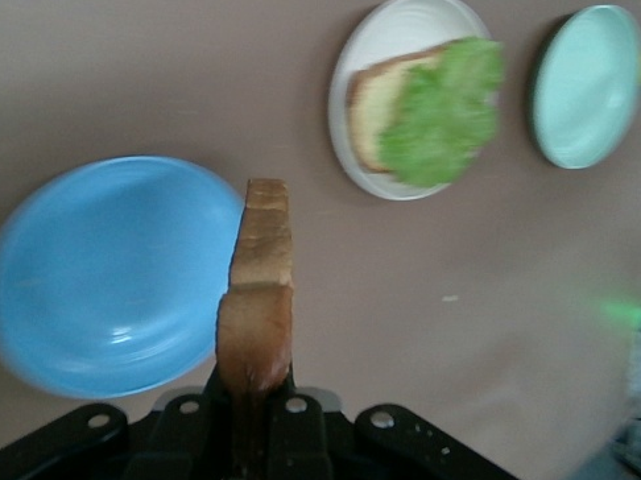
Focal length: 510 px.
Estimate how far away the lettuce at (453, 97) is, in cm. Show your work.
Physical span ≈ 15.7 cm
Edge pixels: (416, 184), (479, 39)
Span in pixels = √((479 - 416)² + (184 - 39)²) = 158 px
Distance = focal length × physical span / span in pixels = 510 × 15.7 / 158 = 50.7 cm
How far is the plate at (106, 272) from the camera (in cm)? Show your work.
Physical span ≈ 19.4 cm
Edge pixels: (80, 397), (129, 157)
Span in pixels = √((129 - 80)² + (397 - 157)²) = 245 px
Distance = focal length × physical span / span in pixels = 510 × 19.4 / 245 = 40.4 cm
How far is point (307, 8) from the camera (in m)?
0.441
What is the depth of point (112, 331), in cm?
41.7
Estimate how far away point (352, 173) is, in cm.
48.6
